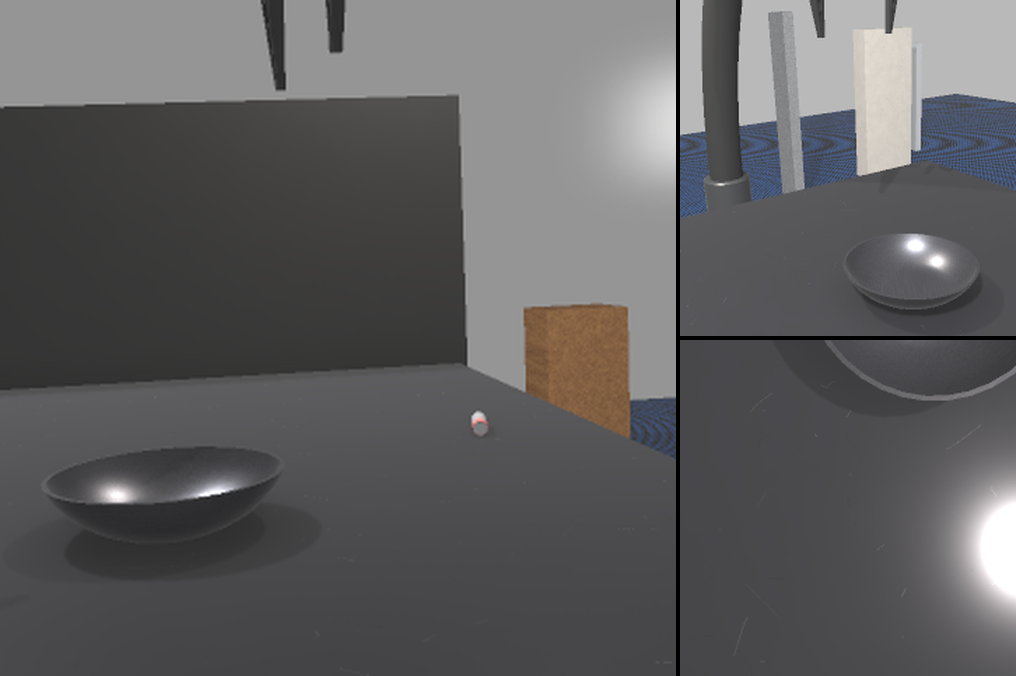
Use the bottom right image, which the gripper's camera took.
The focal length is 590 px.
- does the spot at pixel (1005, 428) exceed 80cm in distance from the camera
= nope
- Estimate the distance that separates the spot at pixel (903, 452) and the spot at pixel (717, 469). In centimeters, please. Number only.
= 12.9
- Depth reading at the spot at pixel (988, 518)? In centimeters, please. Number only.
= 41.5
